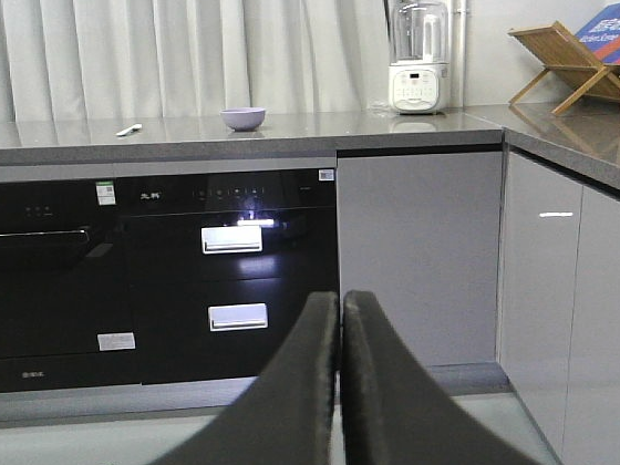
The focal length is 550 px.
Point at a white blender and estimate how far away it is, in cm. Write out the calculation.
Position in the image: (421, 23)
Edges: (419, 1), (419, 112)
Size in pixels = 112 - 1 = 111 px
True size ≈ 36.9 cm
Depth = focal length × true size / size in pixels = 550 × 36.9 / 111 = 182.8 cm
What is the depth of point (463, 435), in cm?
6.8
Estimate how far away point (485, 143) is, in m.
1.490
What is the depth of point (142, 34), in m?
1.979
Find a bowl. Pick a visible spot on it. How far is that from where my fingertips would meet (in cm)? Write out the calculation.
Where the fingertips would meet: at (343, 333), depth ≈ 12.0 cm
Bowl: at (244, 119), depth ≈ 155.6 cm
Forward = object depth - fingertip depth = 155.6 - 12.0 = 143.6 cm
Right of the fingertips ≈ -27.8 cm
Down from the fingertips ≈ -24.5 cm
Total distance = √(forward² + right² + down²) = √(143.6² + (-27.8)² + (-24.5)²) = 148.3 cm
